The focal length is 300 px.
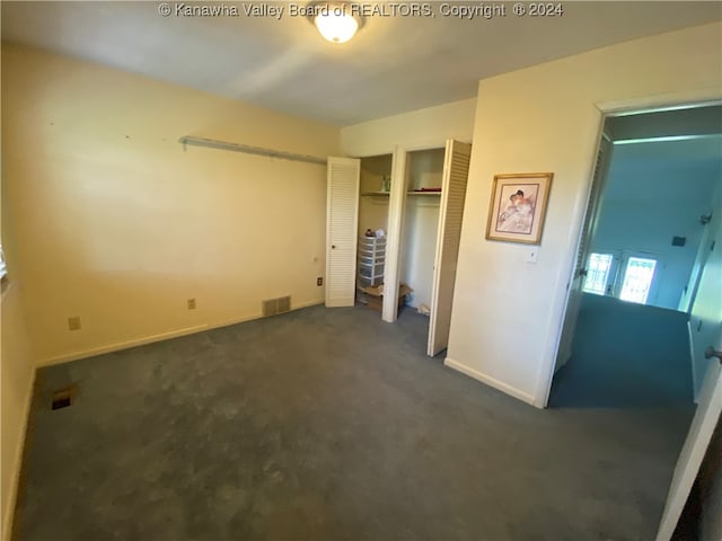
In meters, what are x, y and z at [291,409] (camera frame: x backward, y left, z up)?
(-2.08, 0.49, -0.98)

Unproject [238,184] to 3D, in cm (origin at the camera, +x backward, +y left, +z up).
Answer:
(-324, 134, 94)

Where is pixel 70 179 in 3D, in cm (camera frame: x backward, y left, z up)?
(-234, 230, 72)

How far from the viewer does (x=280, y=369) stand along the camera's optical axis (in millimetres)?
2582

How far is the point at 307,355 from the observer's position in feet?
9.28

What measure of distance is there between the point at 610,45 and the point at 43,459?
12.9 ft

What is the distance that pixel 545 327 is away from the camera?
7.17 ft

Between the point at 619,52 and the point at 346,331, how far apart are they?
308cm

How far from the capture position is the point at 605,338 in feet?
11.6

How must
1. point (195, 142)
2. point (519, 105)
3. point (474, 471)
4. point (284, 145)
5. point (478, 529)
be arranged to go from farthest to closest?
point (284, 145) → point (195, 142) → point (519, 105) → point (474, 471) → point (478, 529)

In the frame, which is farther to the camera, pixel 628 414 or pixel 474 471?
pixel 628 414

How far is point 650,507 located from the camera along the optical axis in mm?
1490

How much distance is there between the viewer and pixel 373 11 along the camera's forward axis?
61.6 inches

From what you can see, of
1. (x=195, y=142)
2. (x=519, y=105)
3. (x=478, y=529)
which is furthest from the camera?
(x=195, y=142)

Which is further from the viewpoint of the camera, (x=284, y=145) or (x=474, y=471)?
(x=284, y=145)

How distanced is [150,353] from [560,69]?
3.93 meters

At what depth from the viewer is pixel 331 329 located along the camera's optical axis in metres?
3.44

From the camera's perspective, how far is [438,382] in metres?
2.50

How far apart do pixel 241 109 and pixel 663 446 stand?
4.45m

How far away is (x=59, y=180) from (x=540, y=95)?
3634 millimetres

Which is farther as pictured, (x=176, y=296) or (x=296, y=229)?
(x=296, y=229)

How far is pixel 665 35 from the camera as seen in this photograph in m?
1.59

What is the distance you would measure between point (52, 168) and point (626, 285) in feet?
33.3
